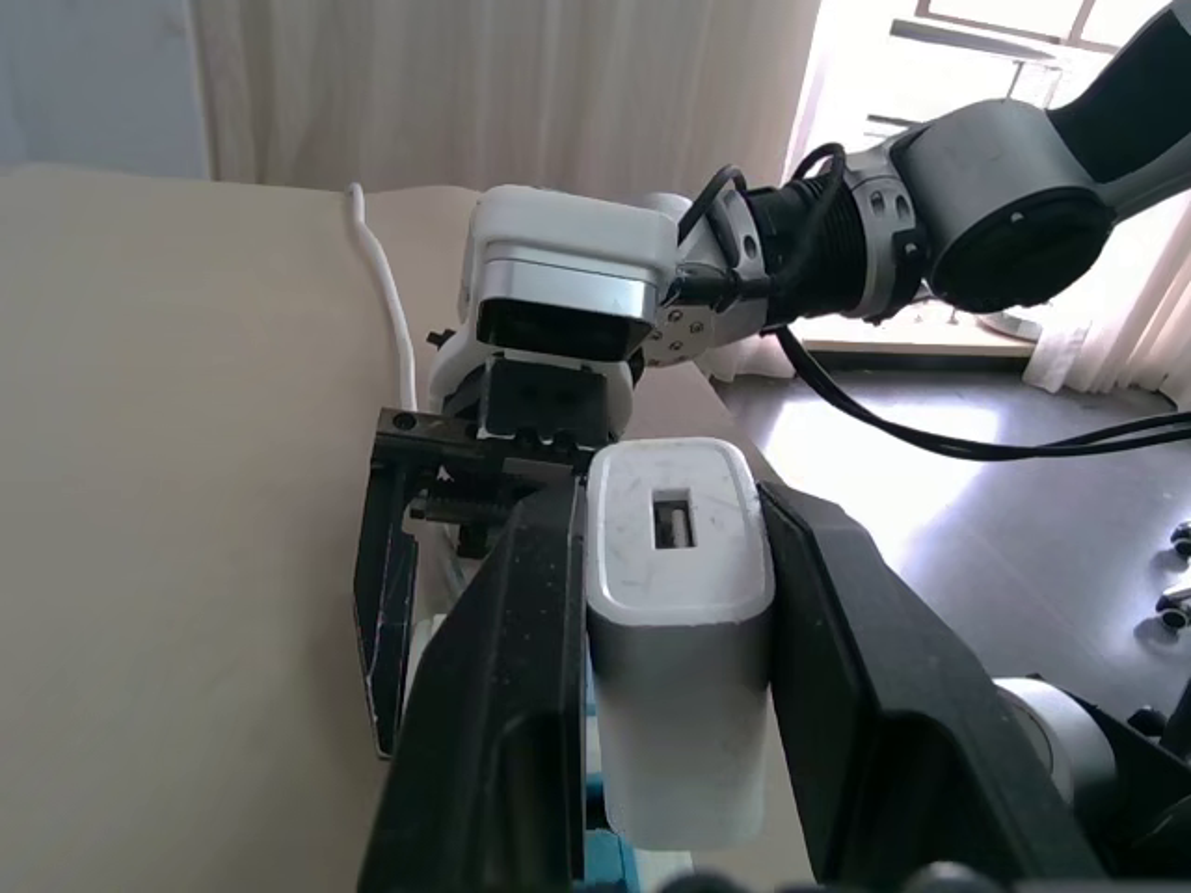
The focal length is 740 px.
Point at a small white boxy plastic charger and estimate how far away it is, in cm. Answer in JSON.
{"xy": [676, 547], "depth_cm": 8.9}
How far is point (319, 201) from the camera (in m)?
0.570
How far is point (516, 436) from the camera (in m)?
0.205
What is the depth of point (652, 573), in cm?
8.6
